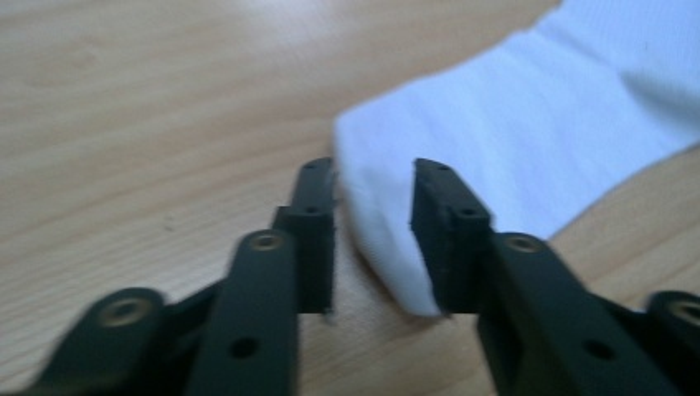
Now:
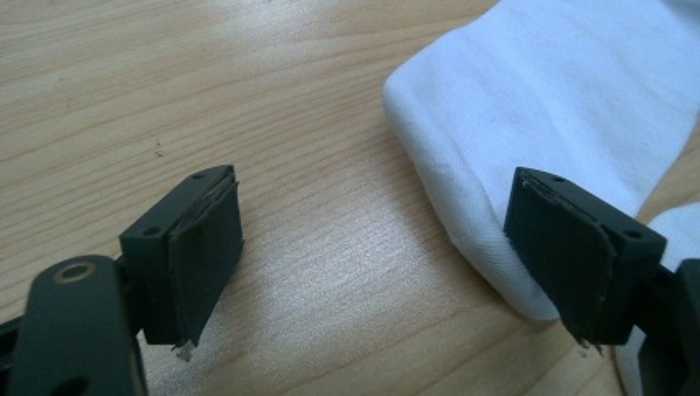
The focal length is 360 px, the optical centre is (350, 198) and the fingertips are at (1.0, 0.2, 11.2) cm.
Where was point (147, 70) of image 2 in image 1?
[161, 141]
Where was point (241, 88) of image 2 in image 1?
[245, 166]
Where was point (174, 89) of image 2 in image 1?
[184, 163]
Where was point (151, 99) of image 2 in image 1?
[163, 172]
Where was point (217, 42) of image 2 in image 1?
[225, 116]
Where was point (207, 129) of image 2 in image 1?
[212, 206]
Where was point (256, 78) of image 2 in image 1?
[259, 157]
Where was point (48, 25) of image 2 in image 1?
[75, 89]
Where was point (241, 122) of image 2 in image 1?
[244, 202]
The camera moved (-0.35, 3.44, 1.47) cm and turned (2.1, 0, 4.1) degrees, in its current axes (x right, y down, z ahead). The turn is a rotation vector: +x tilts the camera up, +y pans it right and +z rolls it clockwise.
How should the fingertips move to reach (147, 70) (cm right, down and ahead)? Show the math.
Match in image 1: (161, 141)
Lens distortion: small
With the camera's turn undone = (161, 141) rotated by (-2.1, 0, -4.1) degrees = (159, 168)
Parallax in y = 168 - 70 = 98 px
Pixels from centre = 168 - 198 = -30 px
Depth = (focal length × move down - pixels from centre × move ahead) / parallax = (360 × 3.44 - (-30) × 1.47) / 98 = (1238.4 - (-44.1)) / 98 = 1282.5 / 98 = 13.1 cm
Right of the camera = (x - centre x) × depth / focal length = (147 - 350) × 13.1 / 360 = -7.4 cm
Down from the camera = (y - centre y) × depth / focal length = (70 - 198) × 13.1 / 360 = -4.7 cm
From the fingertips = (right, down, depth) - fingertips = (-7.4, -4.7, 13.1) - (1.0, 0.2, 11.2) = (-8.4, -4.9, 1.9) cm
Would closing now pinch that exact spot? no
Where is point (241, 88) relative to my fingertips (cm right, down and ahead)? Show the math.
Match in image 1: (245, 166)
Lens distortion: small
With the camera's turn undone = (245, 166) rotated by (-2.1, 0, -4.1) degrees = (244, 187)
Parallax in y = 187 - 88 = 99 px
Pixels from centre = 187 - 198 = -11 px
Depth = (focal length × move down - pixels from centre × move ahead) / parallax = (360 × 3.44 - (-11) × 1.47) / 99 = (1238.4 - (-16.17)) / 99 = 1254.57 / 99 = 12.7 cm
Right of the camera = (x - centre x) × depth / focal length = (241 - 350) × 12.7 / 360 = -3.8 cm
Down from the camera = (y - centre y) × depth / focal length = (88 - 198) × 12.7 / 360 = -3.9 cm
From the fingertips = (right, down, depth) - fingertips = (-3.8, -3.9, 12.7) - (1.0, 0.2, 11.2) = (-4.8, -4.1, 1.5) cm
Would closing now pinch that exact spot? no
